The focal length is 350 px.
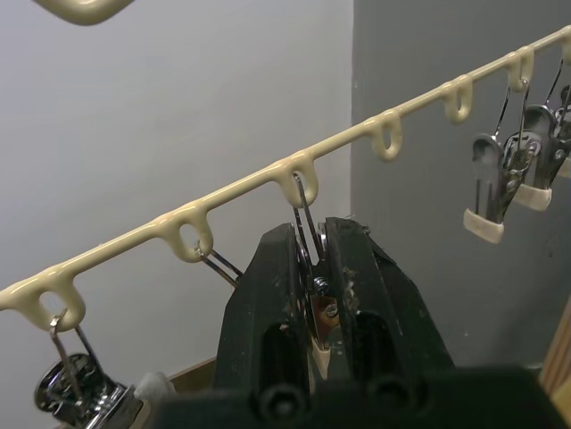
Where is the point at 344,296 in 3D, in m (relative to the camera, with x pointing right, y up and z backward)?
(0.011, -0.016, -0.069)

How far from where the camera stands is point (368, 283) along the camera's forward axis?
0.230 ft

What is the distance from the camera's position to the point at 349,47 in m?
0.872

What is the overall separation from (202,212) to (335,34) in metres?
0.856

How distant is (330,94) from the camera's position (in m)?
0.901

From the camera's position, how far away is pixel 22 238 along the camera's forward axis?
68.6 centimetres

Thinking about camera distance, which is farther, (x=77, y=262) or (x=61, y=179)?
(x=61, y=179)

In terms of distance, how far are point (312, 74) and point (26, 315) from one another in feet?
2.781

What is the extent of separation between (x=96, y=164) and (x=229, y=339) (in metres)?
0.763

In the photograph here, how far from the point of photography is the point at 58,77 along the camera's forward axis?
634mm

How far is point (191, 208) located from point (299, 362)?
68mm

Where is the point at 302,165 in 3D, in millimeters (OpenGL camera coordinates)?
(6, 16, -121)

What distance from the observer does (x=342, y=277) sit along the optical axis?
0.239 feet

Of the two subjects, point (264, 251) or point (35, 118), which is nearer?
point (264, 251)

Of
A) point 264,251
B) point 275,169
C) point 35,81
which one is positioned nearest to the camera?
point 264,251

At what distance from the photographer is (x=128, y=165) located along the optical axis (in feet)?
2.449

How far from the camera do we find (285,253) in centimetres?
8.3

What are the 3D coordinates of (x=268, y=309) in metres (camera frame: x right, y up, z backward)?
(-0.004, -0.019, -0.067)

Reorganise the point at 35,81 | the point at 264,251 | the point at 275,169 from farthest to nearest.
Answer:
the point at 35,81 → the point at 275,169 → the point at 264,251

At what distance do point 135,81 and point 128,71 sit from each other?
0.070 ft

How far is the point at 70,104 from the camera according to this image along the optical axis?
65.7 cm

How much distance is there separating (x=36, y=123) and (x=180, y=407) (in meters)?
0.769
